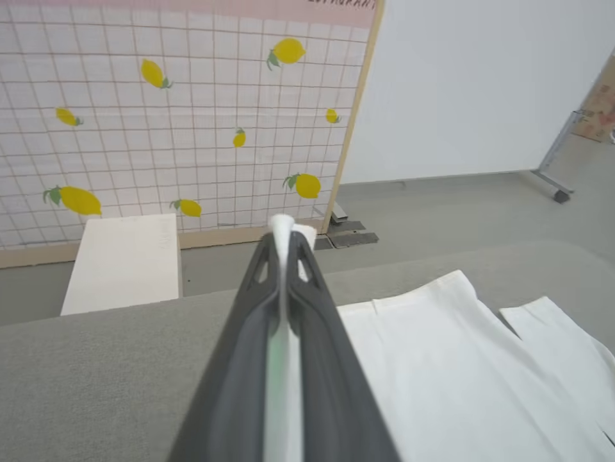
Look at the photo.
**Depth to the surface at (241,105), please.
A) 0.693 m
B) 1.099 m
C) 2.766 m
D) 1.744 m**
A)

**By how much does the camera's distance to the surface at (538,224) exceed its distance to the surface at (292,160)?
A) 0.498 m
B) 1.089 m
C) 2.383 m
D) 0.228 m**
A)

**How far apart are the surface at (610,38) and the surface at (578,427) in real space, point to point?
A) 0.716 m
B) 3.066 m
C) 6.345 m
D) 1.482 m**
D)

**Please tell me the depth of the surface at (578,427) as seen from the camera.
A) 0.342 m
B) 0.210 m**
A)

**Along the viewing direction, how far away is the surface at (311,28)?
A) 0.641 m
B) 1.394 m
C) 0.295 m**
A)

**is the camera less than 0.91 m away from the surface at (610,38)
A) Yes
B) No**
B)

**How far back from the lens is the surface at (25,237)?
A) 0.199 m
B) 0.709 m
C) 0.375 m
D) 0.105 m**
B)

